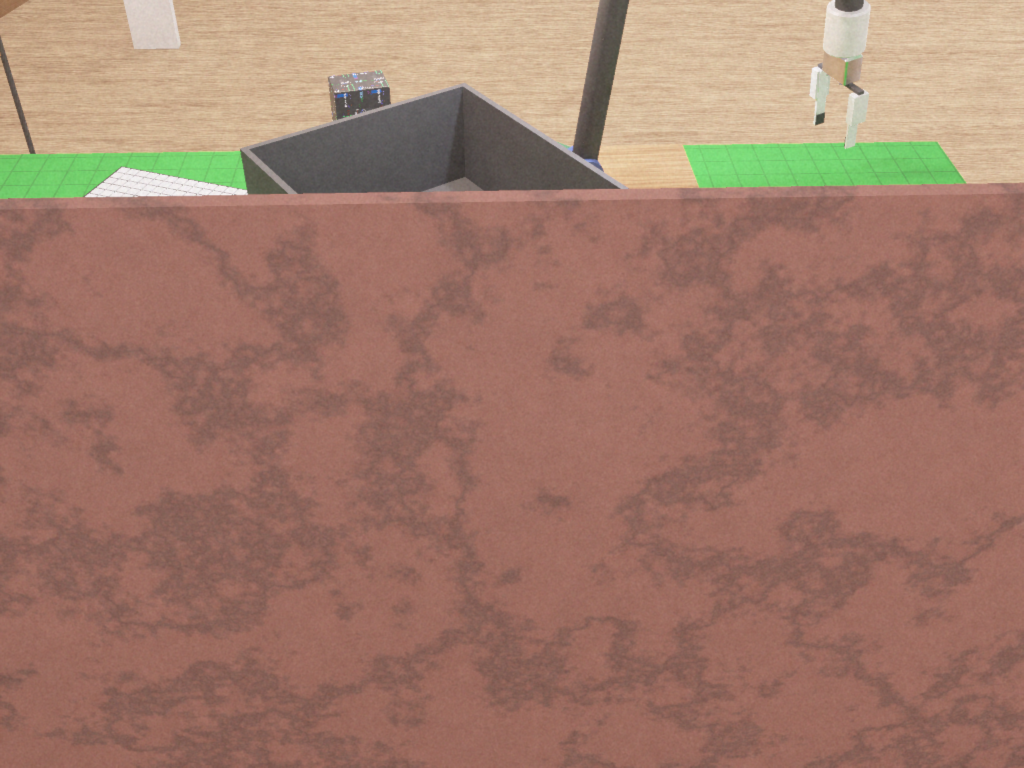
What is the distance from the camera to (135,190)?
185.0 cm

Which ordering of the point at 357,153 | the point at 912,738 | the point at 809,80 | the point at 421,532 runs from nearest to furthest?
the point at 421,532 < the point at 912,738 < the point at 357,153 < the point at 809,80

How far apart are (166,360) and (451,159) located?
0.87 m

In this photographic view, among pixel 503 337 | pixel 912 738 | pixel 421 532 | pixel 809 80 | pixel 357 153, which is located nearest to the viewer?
pixel 503 337

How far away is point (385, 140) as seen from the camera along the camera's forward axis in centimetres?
177.8

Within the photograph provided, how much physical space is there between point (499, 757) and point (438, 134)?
0.99 metres

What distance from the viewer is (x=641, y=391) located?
1178 millimetres

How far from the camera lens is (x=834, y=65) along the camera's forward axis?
1.74 m

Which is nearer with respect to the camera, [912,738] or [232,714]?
[232,714]

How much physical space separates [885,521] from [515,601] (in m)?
0.46

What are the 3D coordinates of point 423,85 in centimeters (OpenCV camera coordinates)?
(-28.9, -97.4, 360.7)

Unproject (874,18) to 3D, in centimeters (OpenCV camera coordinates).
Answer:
(133.1, -134.2, 406.2)

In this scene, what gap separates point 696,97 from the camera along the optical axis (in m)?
3.55

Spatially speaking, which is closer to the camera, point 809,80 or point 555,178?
point 555,178

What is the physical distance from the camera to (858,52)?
5.574ft

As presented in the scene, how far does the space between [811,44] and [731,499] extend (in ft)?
9.89

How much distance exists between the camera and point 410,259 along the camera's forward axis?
106.0cm

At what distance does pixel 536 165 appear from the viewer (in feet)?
5.63

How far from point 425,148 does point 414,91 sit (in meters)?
1.83

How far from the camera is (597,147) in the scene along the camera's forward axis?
1.72m

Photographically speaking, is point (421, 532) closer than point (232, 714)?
Yes

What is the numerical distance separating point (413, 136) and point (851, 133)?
0.71m

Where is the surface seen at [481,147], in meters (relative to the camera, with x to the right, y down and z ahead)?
(-0.051, -0.392, 1.835)
